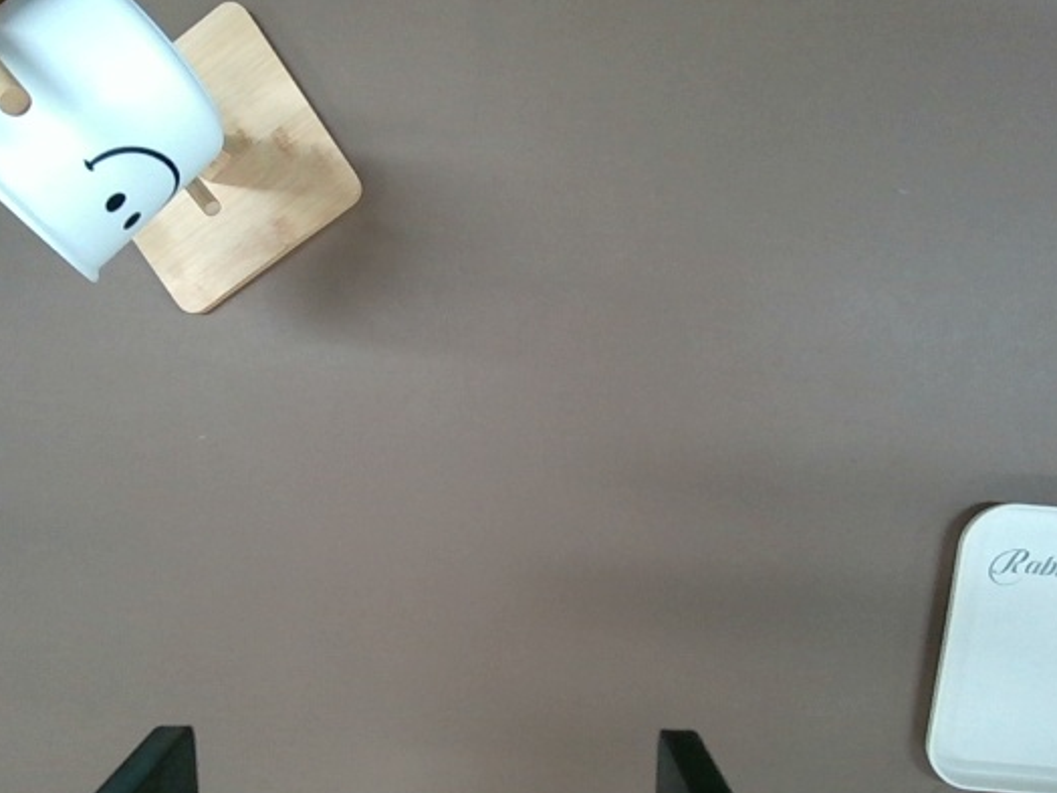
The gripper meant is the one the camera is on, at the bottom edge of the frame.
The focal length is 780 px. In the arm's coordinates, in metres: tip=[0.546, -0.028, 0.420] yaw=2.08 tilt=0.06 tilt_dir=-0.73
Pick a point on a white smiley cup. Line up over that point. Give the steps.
White smiley cup: pixel (122, 126)
Going straight down, the gripper lands at: (495, 499)
Gap right in the picture ~ -0.129 m
Gap up in the picture ~ 0.182 m
Picture right, in the arm's axes = (cos(yaw), sin(yaw)) = (cos(2.08), sin(2.08)) = (-0.487, 0.873)
Picture up, in the arm's axes = (-sin(yaw), cos(yaw)) = (-0.873, -0.487)
Move = gap right * picture right + gap up * picture up = -0.129 * (-0.487, 0.873) + 0.182 * (-0.873, -0.487) = (-0.096, -0.201) m
Target = tip + move = (0.546, -0.028) + (-0.096, -0.201) = (0.450, -0.229) m
Distance to move = sqrt((-0.096)**2 + (-0.201)**2) = 0.223 m
Already lined up (within 0.02 m)? 0.223 >= 0.02, so no
